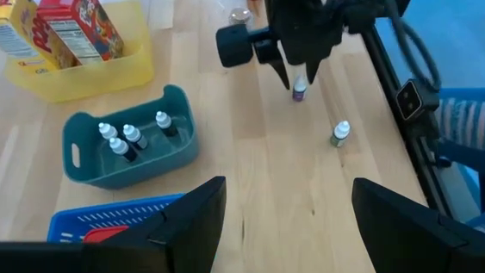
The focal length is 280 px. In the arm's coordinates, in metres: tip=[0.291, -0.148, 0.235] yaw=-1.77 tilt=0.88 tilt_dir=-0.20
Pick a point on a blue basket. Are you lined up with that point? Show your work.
Blue basket: pixel (73, 222)
Going straight down, the gripper lands at: (271, 264)
Offset right in the image ≈ -0.219 m
Offset up in the image ≈ 0.036 m
Image right, in the arm's axes = (cos(yaw), sin(yaw)) = (cos(-1.77), sin(-1.77)) = (-0.198, -0.980)
Image up, in the arm's axes = (-sin(yaw), cos(yaw)) = (0.980, -0.198)
Move = offset right × image right + offset up × image up = -0.219 × (-0.198, -0.980) + 0.036 × (0.980, -0.198) = (0.079, 0.207) m
New position = tip + move = (0.291, -0.148) + (0.079, 0.207) = (0.370, 0.059) m
Length of the move = √(0.079² + 0.207²) = 0.222 m
Lined up (within 0.02 m)? 0.222 ≥ 0.02, so no
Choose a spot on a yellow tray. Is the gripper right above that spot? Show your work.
Yellow tray: pixel (90, 80)
Going straight down, the gripper lands at: (271, 264)
Offset right in the image ≈ -0.262 m
Offset up in the image ≈ 0.240 m
Image right, in the arm's axes = (cos(yaw), sin(yaw)) = (cos(-1.77), sin(-1.77)) = (-0.198, -0.980)
Image up, in the arm's axes = (-sin(yaw), cos(yaw)) = (0.980, -0.198)
Move = offset right × image right + offset up × image up = -0.262 × (-0.198, -0.980) + 0.240 × (0.980, -0.198) = (0.287, 0.209) m
New position = tip + move = (0.291, -0.148) + (0.287, 0.209) = (0.578, 0.061) m
Length of the move = √(0.287² + 0.209²) = 0.355 m
Lined up (within 0.02 m)? 0.355 ≥ 0.02, so no
